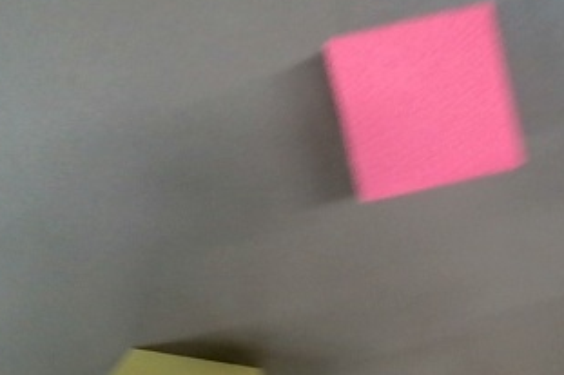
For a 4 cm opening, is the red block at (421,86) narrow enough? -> No
